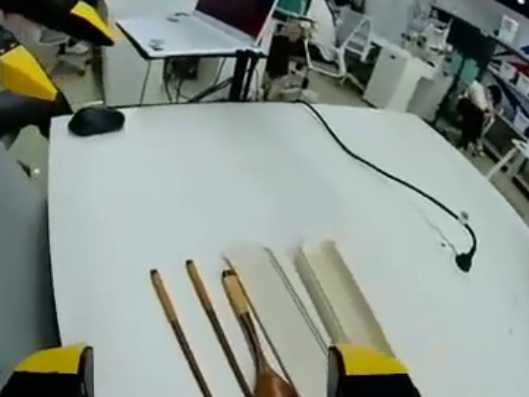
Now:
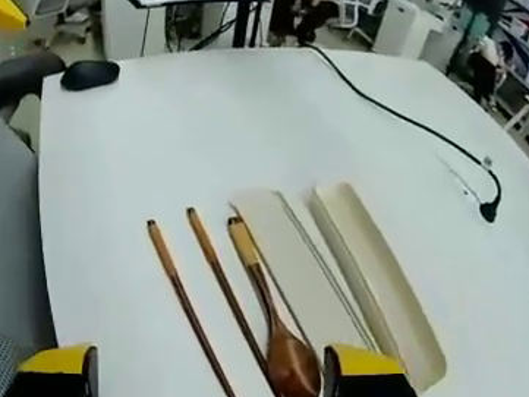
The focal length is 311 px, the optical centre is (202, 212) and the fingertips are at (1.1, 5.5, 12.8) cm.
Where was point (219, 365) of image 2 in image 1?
out of view
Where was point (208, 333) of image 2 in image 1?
[203, 372]
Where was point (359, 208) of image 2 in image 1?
[340, 264]
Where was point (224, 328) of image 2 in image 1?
[218, 368]
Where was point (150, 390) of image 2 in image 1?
out of view
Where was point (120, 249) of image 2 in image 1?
[126, 295]
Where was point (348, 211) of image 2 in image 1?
[330, 267]
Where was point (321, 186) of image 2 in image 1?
[307, 244]
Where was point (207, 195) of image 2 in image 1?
[203, 248]
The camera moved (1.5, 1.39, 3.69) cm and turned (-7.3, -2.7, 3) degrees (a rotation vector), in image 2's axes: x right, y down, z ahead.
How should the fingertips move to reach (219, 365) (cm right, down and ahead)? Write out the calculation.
Match in image 1: out of view, so can't triangulate
Depth by eye: about 21.6 cm
Right of the camera: about 1.3 cm
Down from the camera: about 11.6 cm
Offset = (right, down, depth) - fingertips = (1.3, 11.6, 21.6) - (1.1, 5.5, 12.8) = (0.2, 6.1, 8.8) cm
Would closing now pinch that exact spot? no
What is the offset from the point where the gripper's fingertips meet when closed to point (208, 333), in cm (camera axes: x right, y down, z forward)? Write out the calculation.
Match in image 1: (203, 372)
Lens distortion: large, but it mostly cancels out here
With the camera's turn undone = (203, 372) rotated by (7.3, 2.7, -3) degrees = (224, 324)
Disparity in x = 224 - 208 = 16 px
Pixels from centre = 224 - 202 = 22 px
Depth = (focal length * move right - pixels from centre * move ahead) / disparity = (311 * 1.5 - 22 * 3.69) / 16 = (466.5 - 81.18) / 16 = 385.32 / 16 = 24.1 cm
Right of the camera: about 0.5 cm
Down from the camera: about 9.9 cm
Offset = (right, down, depth) - fingertips = (0.5, 9.9, 24.1) - (1.1, 5.5, 12.8) = (-0.6, 4.4, 11.3) cm
Would closing now pinch that exact spot? no
